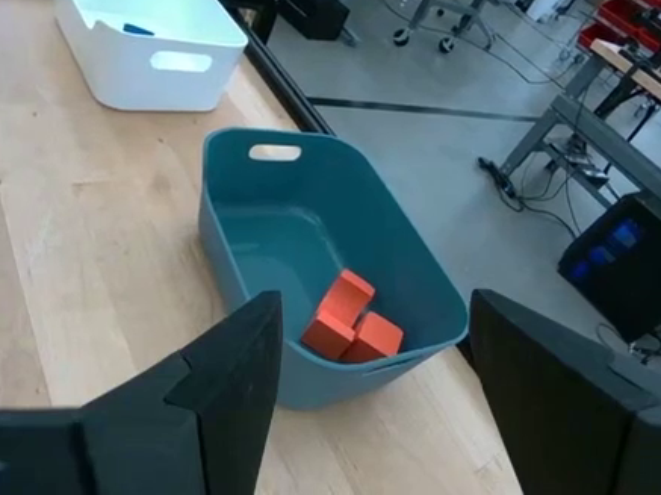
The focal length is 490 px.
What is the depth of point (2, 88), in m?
0.401
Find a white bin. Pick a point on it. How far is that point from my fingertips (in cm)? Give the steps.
Where the fingertips would meet: pixel (373, 310), depth ~ 10.9 cm
White bin: pixel (162, 68), depth ~ 42.6 cm
Forward = object depth - fingertip depth = 42.6 - 10.9 = 31.7 cm
Right of the fingertips ~ -15.3 cm
Down from the fingertips ~ -15.6 cm
Straight-line distance = sqrt(forward**2 + right**2 + down**2) = sqrt(31.7**2 + (-15.3)**2 + (-15.6)**2) = 38.5 cm
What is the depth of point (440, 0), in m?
3.594
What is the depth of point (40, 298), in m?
0.293
